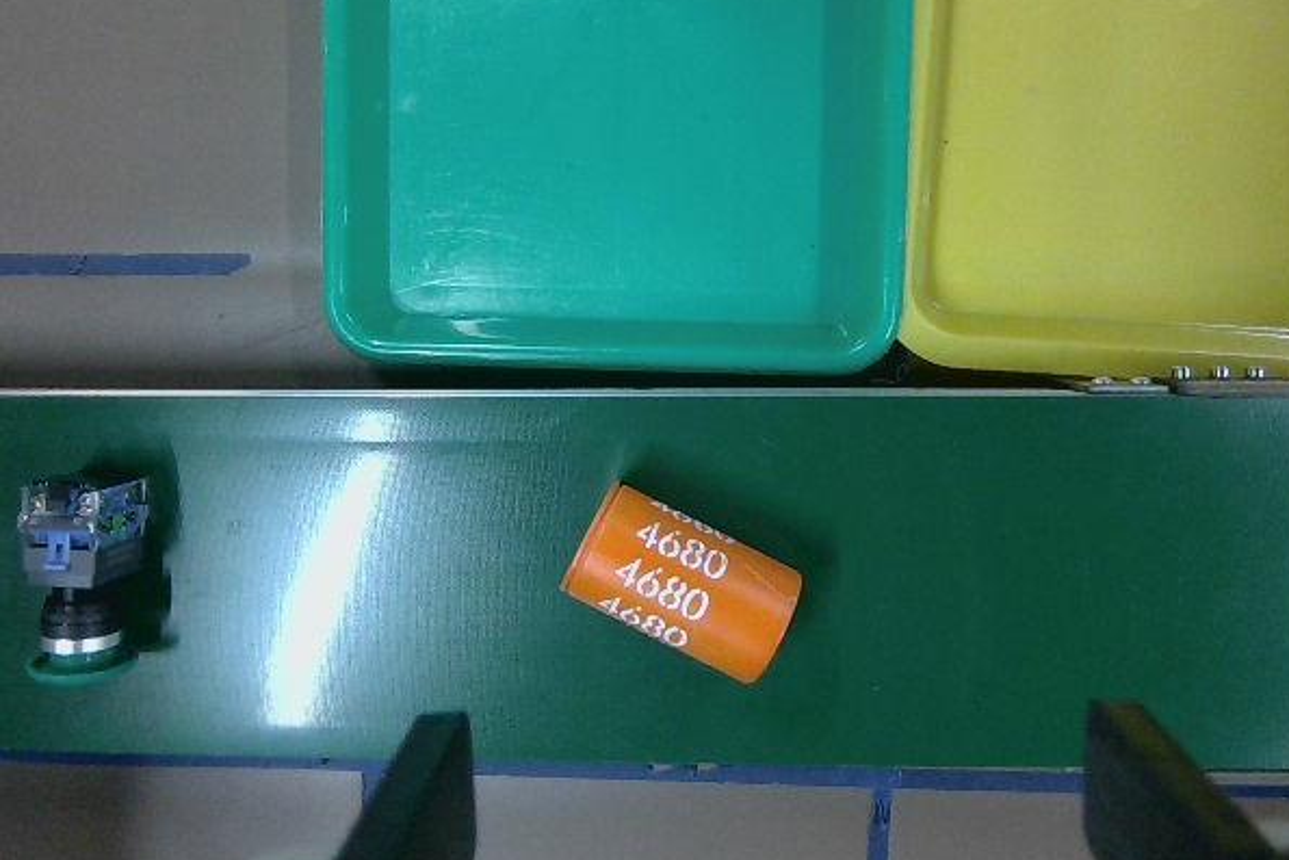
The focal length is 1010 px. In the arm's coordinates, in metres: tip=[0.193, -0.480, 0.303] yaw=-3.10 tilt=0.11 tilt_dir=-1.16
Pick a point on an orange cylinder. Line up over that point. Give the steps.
Orange cylinder: pixel (672, 577)
Spot straight below the gripper: (754, 505)
Gap right in the picture ≈ -0.031 m
Gap up in the picture ≈ -0.024 m
Picture right, in the arm's axes = (cos(yaw), sin(yaw)) = (cos(-3.10), sin(-3.10)) = (-0.999, -0.042)
Picture up, in the arm's axes = (-sin(yaw), cos(yaw)) = (0.042, -0.999)
Move = gap right × picture right + gap up × picture up = -0.031 × (-0.999, -0.042) + (-0.024) × (0.042, -0.999) = (0.030, 0.025) m
Goal = tip + move = (0.193, -0.480) + (0.030, 0.025) = (0.223, -0.455) m
Distance to move = √(0.030² + 0.025²) = 0.039 m
Already lined up (within 0.02 m)? 0.039 ≥ 0.02, so no
